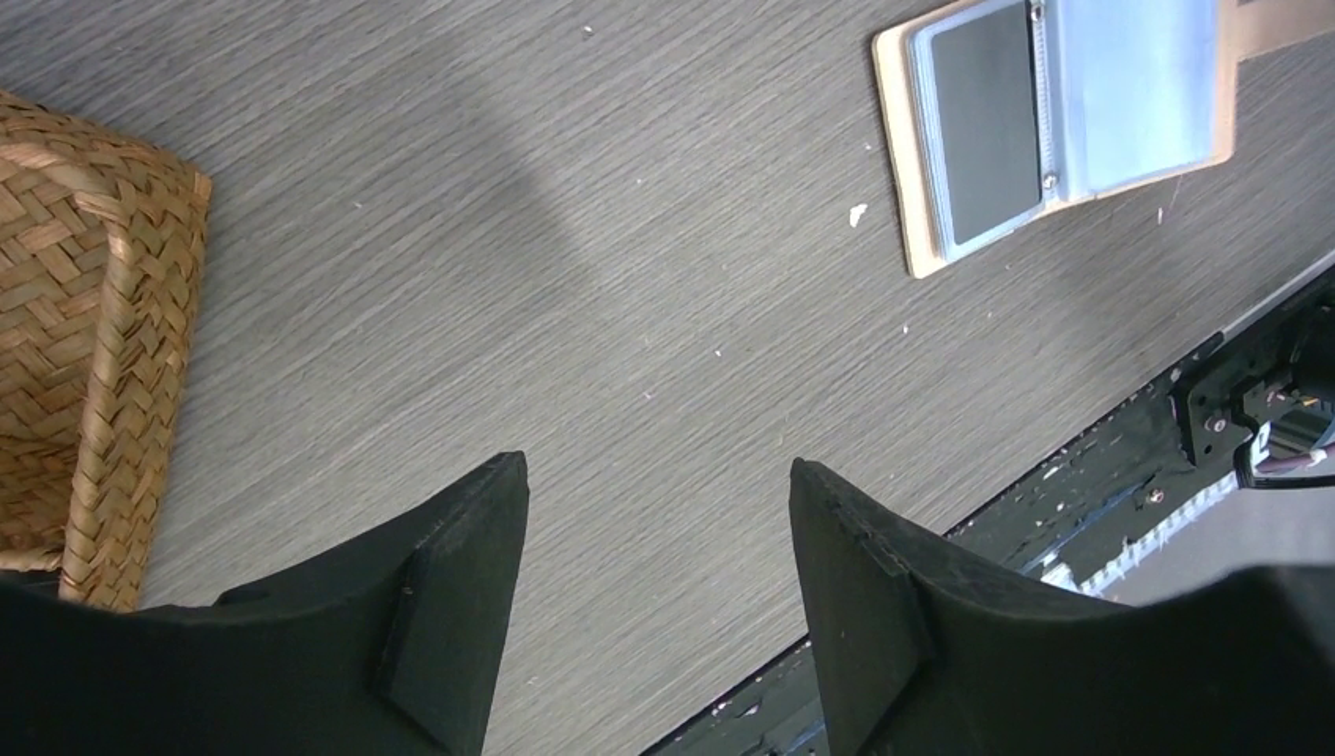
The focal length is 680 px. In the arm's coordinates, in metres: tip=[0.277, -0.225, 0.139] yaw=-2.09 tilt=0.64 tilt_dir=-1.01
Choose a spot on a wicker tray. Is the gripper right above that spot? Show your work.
Wicker tray: at (104, 203)
Spot straight below the gripper: (551, 331)
Error right in the picture ≈ -0.111 m
Error up in the picture ≈ 0.054 m
Picture right, in the arm's axes = (cos(yaw), sin(yaw)) = (cos(-2.09), sin(-2.09)) = (-0.496, -0.868)
Picture up, in the arm's axes = (-sin(yaw), cos(yaw)) = (0.868, -0.496)
Move = error right × picture right + error up × picture up = -0.111 × (-0.496, -0.868) + 0.054 × (0.868, -0.496) = (0.102, 0.070) m
Target = tip + move = (0.277, -0.225) + (0.102, 0.070) = (0.379, -0.155) m
Distance to move = √(0.102² + 0.070²) = 0.124 m
Lined up (within 0.02 m)? 0.124 ≥ 0.02, so no
